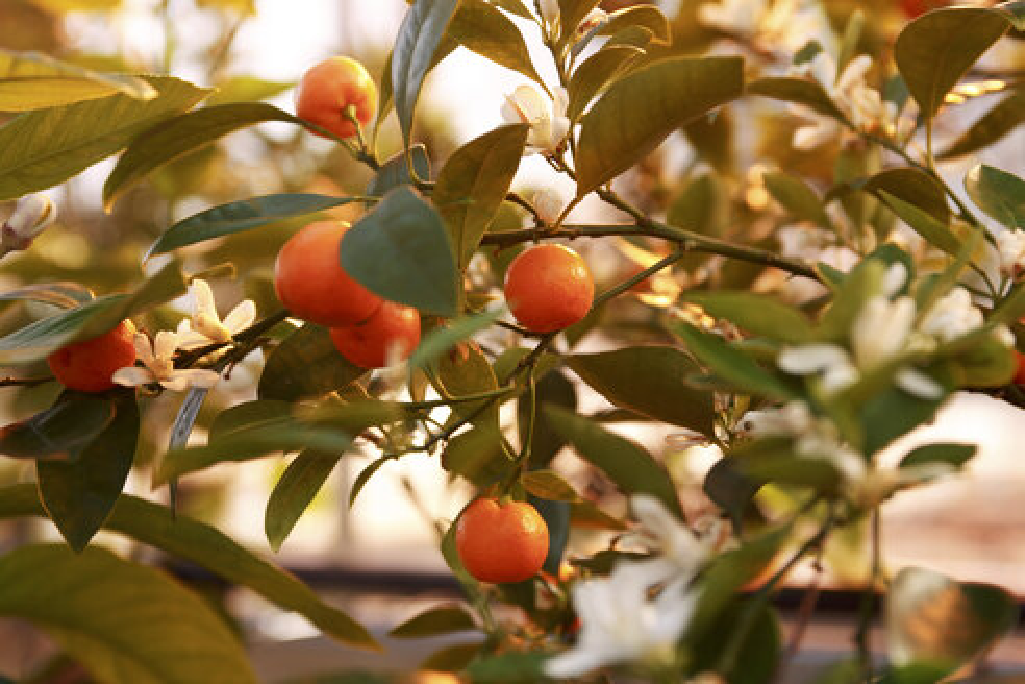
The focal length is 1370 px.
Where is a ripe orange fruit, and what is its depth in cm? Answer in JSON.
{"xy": [321, 278], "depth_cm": 42.3}
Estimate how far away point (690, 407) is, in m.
0.486
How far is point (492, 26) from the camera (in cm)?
50.2
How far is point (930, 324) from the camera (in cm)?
39.3
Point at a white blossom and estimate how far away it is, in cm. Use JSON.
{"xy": [161, 365], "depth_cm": 47.4}
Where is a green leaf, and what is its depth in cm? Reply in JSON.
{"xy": [240, 217], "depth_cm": 45.6}
